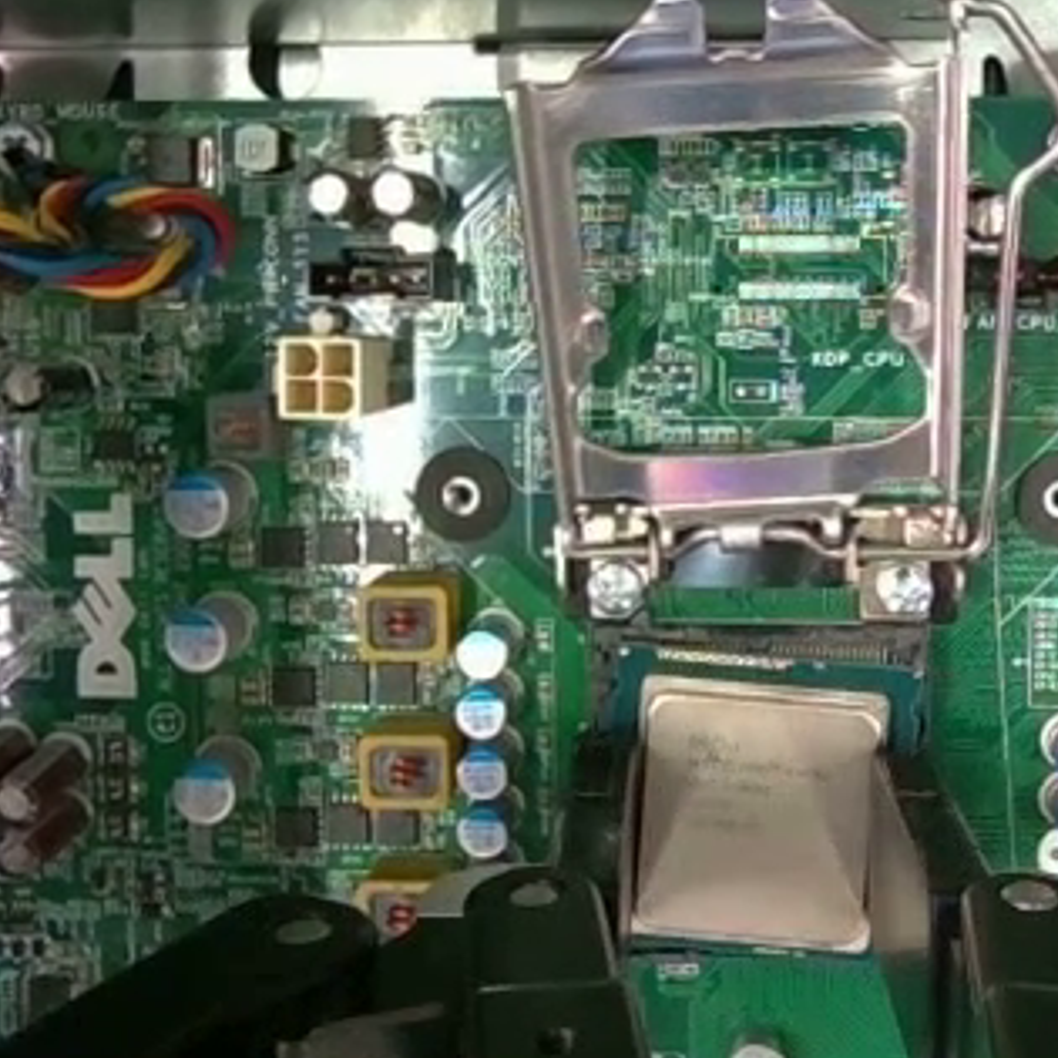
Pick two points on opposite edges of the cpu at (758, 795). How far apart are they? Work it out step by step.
Real span ≈ 3.2 cm
Endpoints: (746, 944), (767, 690)
Span in the image = √((767 − 746)² + (944 − 690)²) = 255 px
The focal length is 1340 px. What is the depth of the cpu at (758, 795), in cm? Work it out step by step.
Distance = focal length × real span ÷ span in the image = 1340 × 3.2 ÷ 255 = 16.8 cm
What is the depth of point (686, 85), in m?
0.14
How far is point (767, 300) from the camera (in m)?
0.17
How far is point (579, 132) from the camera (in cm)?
14.1
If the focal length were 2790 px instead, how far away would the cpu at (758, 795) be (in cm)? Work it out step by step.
Distance = focal length × real span ÷ span in the image = 2790 × 3.2 ÷ 255 = 35.0 cm
